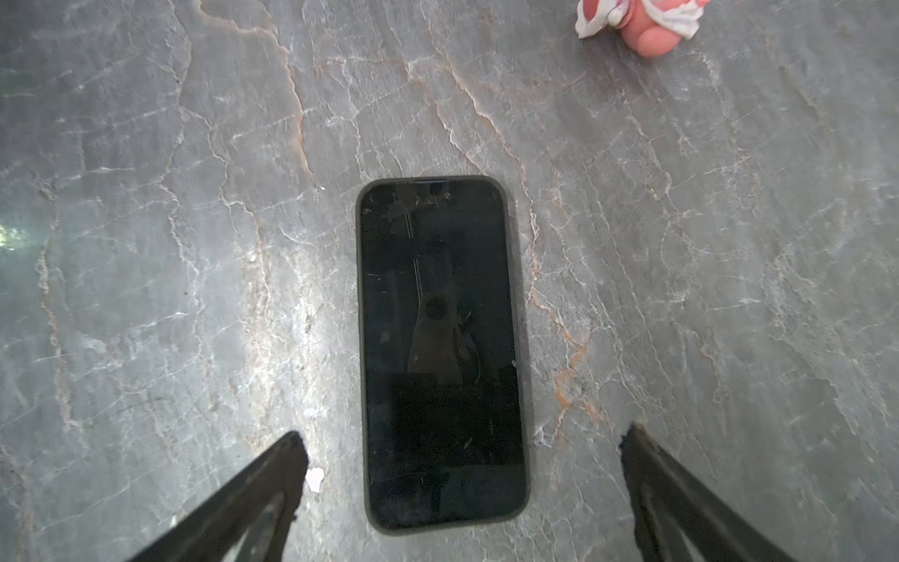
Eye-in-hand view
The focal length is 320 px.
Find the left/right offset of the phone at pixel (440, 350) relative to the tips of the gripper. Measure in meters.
Left by 0.008 metres
